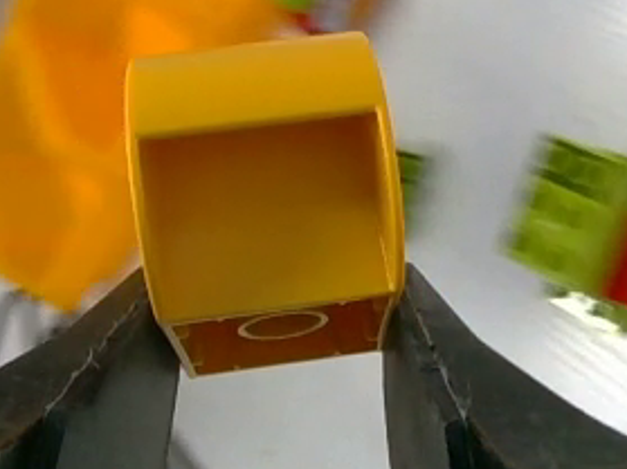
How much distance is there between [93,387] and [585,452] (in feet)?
0.16

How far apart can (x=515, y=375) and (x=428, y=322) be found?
1.9 centimetres

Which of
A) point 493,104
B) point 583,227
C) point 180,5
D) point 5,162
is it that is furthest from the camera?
point 5,162

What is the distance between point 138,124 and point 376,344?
0.06 meters

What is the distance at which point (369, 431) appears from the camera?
0.44m

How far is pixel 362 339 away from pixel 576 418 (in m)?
0.06

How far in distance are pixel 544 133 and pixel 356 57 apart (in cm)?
27.9

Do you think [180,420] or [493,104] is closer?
[493,104]

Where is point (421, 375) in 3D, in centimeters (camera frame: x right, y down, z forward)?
(1.1, 1.5, 9.5)

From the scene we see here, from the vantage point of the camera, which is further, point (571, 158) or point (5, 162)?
point (5, 162)

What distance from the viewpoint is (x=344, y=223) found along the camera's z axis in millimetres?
112

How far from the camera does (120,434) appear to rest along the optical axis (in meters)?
0.10

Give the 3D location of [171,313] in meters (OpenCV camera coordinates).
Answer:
(-0.018, 0.010, 0.112)

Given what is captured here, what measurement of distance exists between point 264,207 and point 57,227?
58.5cm

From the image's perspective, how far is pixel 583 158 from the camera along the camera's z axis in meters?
0.29

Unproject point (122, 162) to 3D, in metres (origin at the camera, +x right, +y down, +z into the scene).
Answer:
(-0.121, -0.046, 0.555)

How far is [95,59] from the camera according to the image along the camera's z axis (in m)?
0.63

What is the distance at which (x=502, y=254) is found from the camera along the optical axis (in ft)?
1.27

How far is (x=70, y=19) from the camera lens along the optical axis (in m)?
0.63

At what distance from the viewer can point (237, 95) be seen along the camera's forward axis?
108mm

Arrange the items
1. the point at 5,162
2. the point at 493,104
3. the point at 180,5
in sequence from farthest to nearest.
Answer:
the point at 5,162 → the point at 180,5 → the point at 493,104

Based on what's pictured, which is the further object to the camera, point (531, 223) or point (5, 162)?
point (5, 162)

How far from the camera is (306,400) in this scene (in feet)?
1.55
